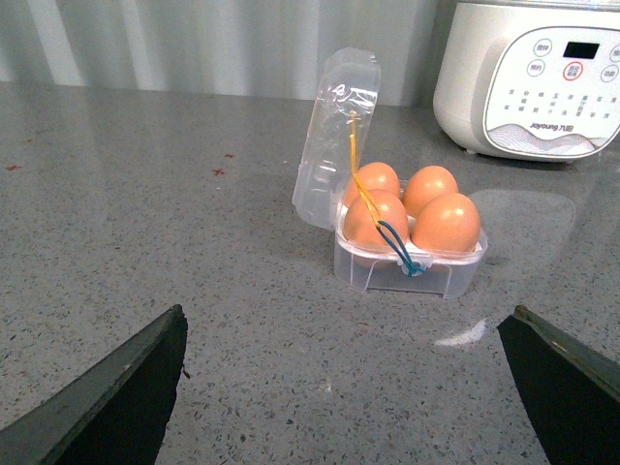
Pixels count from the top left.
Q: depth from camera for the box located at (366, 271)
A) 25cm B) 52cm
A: A
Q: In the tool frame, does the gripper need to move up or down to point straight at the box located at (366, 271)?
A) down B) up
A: A
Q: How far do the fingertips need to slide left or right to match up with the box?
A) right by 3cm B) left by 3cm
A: A
